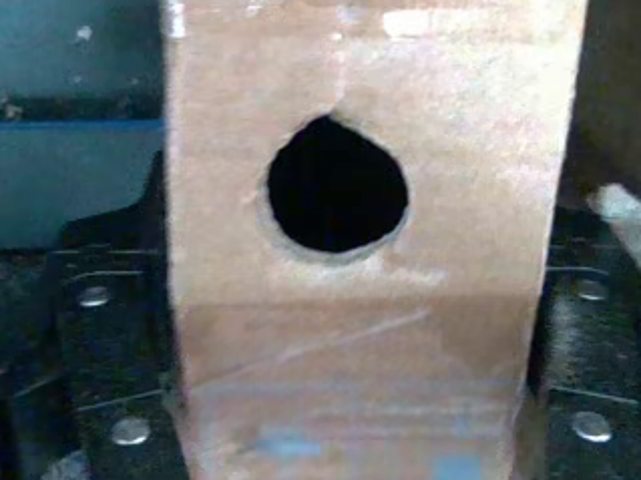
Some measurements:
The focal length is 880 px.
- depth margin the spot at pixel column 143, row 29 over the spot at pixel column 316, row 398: 15.2 centimeters.
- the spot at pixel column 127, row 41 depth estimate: 27.3 centimeters.
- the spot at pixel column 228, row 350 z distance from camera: 11.6 centimeters.
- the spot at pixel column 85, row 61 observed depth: 27.3 centimeters.
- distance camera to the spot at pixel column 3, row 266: 27.7 centimeters.
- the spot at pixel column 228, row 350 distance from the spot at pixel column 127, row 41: 18.2 centimeters.
